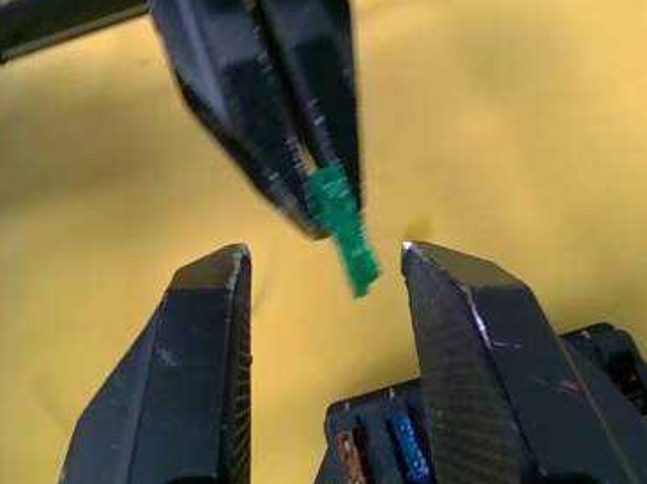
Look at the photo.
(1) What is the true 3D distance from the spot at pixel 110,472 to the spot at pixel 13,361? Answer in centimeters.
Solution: 24.5 centimeters.
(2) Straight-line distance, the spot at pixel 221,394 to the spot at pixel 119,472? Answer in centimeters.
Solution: 1.2 centimeters.
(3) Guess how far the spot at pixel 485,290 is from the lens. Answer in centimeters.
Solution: 7.9 centimeters.
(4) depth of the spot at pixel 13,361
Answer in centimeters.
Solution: 27.7 centimeters.
